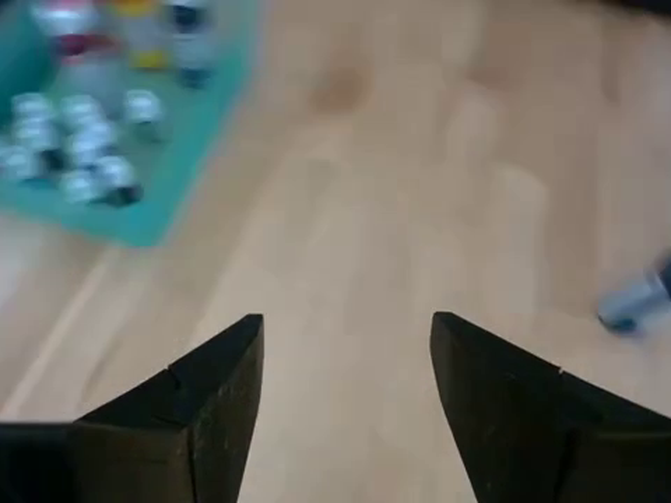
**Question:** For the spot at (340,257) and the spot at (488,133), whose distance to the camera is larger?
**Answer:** The spot at (488,133)

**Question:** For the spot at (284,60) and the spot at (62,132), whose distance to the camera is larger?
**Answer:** The spot at (284,60)

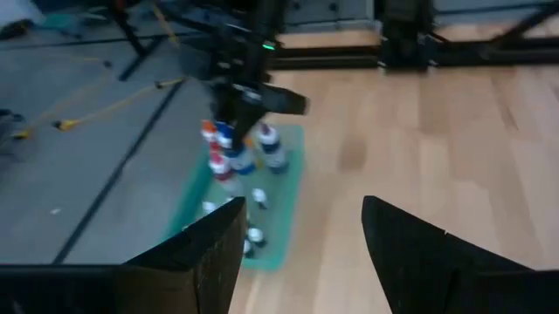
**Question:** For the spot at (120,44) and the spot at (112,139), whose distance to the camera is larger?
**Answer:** The spot at (120,44)

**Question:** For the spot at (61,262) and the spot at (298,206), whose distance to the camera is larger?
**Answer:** The spot at (61,262)

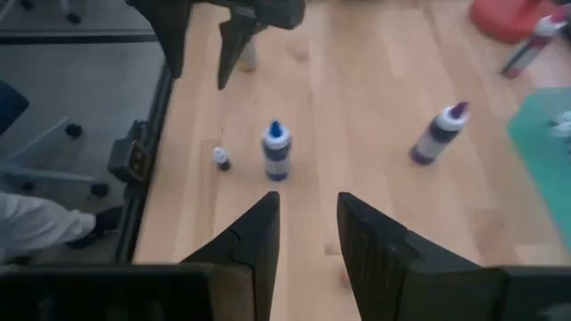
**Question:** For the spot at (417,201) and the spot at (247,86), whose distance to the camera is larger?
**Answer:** The spot at (247,86)

